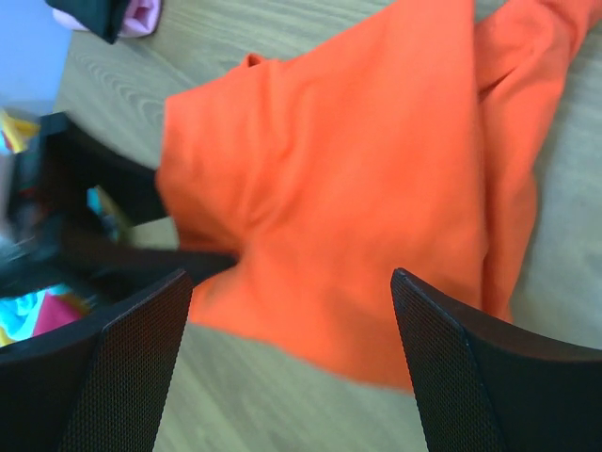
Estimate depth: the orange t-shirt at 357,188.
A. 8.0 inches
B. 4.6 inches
A
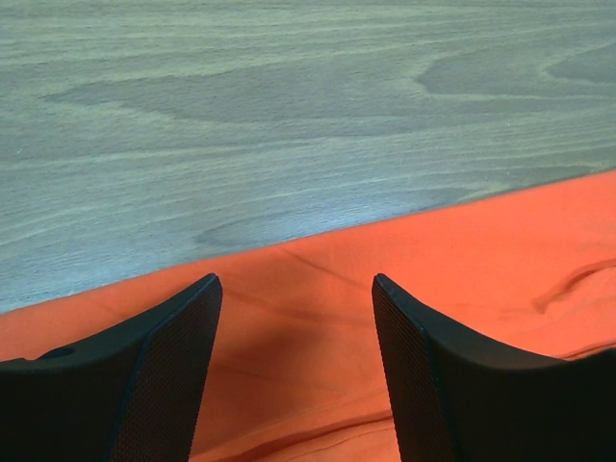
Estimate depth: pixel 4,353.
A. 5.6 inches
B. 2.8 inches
A
